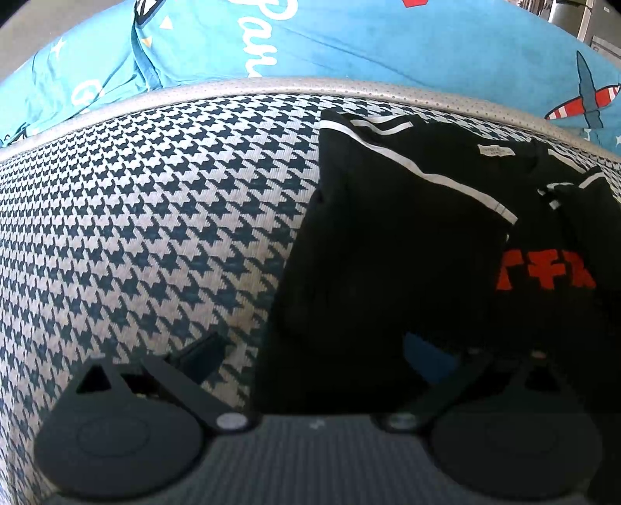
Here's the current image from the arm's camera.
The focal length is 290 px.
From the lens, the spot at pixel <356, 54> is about 27 cm away.
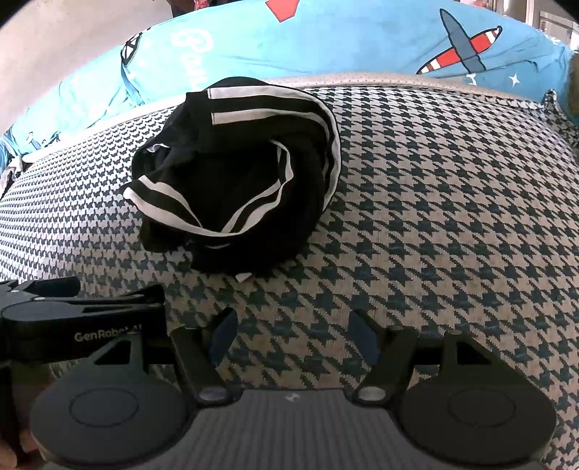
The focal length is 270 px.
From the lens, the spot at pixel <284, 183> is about 17 cm away.
